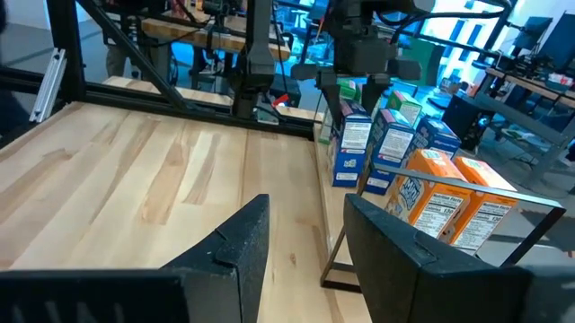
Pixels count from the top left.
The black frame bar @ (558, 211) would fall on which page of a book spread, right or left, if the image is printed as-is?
right
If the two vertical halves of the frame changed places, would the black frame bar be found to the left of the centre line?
yes
